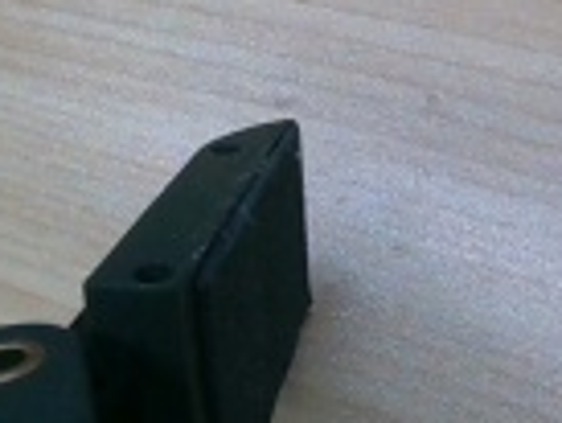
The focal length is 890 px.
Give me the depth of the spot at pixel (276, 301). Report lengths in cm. 8.6 cm
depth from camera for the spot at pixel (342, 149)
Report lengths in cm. 12.3 cm
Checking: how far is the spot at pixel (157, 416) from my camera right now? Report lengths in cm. 7.0 cm
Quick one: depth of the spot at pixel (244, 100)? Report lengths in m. 0.129 m
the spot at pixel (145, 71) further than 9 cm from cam Yes
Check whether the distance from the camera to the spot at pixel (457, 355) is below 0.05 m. No
